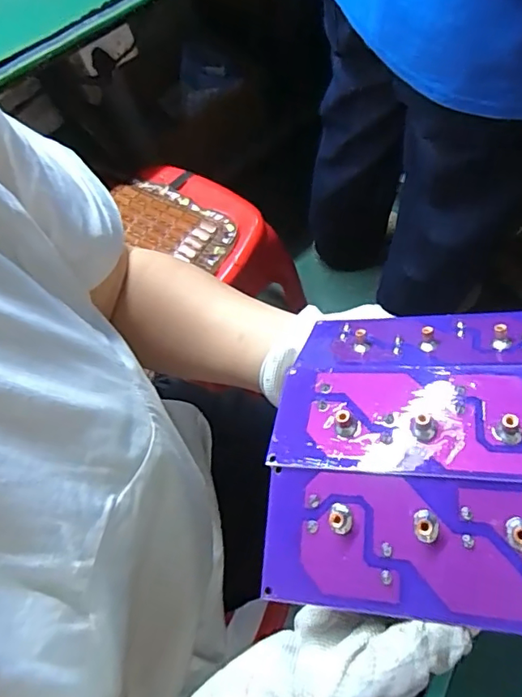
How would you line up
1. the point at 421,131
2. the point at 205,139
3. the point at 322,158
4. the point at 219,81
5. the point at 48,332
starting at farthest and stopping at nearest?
the point at 205,139 → the point at 219,81 → the point at 322,158 → the point at 421,131 → the point at 48,332

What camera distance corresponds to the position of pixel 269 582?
231mm

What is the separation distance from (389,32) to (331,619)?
50.5cm

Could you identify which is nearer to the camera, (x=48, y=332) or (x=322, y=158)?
(x=48, y=332)

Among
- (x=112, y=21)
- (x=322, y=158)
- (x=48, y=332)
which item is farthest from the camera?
(x=322, y=158)

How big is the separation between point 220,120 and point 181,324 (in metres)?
1.146

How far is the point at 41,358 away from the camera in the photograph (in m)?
0.243

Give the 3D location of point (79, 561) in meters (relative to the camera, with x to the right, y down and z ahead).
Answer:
(-0.074, 0.086, 0.235)

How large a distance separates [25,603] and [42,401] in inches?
3.03

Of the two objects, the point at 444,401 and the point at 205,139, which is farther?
the point at 205,139

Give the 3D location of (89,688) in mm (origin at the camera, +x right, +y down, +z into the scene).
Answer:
(-68, 136, 238)

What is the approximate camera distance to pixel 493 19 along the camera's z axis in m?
0.402

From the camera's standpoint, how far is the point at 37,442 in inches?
9.13

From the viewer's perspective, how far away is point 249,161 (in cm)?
139.9

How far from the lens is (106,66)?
773mm

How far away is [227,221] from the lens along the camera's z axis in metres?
0.817

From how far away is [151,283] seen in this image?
40.6 centimetres

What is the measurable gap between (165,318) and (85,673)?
224mm

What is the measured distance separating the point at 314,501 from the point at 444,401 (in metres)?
0.073

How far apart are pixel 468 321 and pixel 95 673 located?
0.772 ft

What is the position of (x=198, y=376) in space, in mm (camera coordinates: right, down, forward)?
(-45, 19, 403)

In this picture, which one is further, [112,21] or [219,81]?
[219,81]

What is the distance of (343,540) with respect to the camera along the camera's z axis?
0.225 metres
